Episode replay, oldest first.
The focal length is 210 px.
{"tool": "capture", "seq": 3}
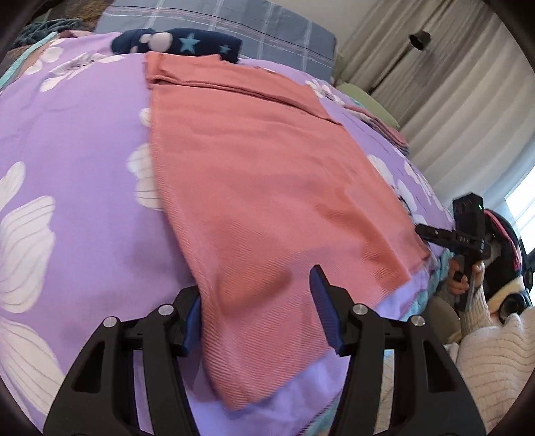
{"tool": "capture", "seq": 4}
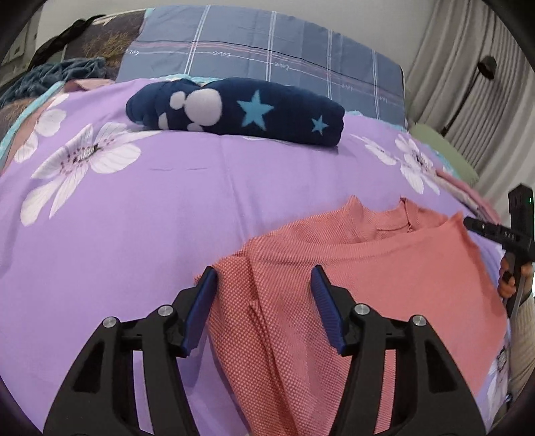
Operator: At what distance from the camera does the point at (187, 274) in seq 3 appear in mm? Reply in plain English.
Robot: Estimated at 111 mm.
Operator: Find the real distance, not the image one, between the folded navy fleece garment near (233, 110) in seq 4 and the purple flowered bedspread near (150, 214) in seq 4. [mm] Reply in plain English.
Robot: Somewhere around 198 mm.
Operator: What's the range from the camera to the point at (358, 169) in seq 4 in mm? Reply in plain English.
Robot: That's 274 mm.
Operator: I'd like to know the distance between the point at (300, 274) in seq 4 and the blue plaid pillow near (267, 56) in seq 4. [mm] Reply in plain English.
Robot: It's about 871 mm.
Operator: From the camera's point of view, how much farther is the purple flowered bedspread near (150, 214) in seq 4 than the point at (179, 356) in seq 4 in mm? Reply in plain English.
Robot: 90 mm.
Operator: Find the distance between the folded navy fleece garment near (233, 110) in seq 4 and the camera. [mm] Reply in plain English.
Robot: 268 mm or so.
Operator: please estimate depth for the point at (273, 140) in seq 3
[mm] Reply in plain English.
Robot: Around 232 mm.
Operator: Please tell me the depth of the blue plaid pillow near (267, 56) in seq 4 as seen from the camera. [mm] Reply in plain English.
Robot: Depth: 656 mm.
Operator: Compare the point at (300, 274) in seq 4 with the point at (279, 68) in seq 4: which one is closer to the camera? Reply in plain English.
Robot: That would be the point at (300, 274) in seq 4.
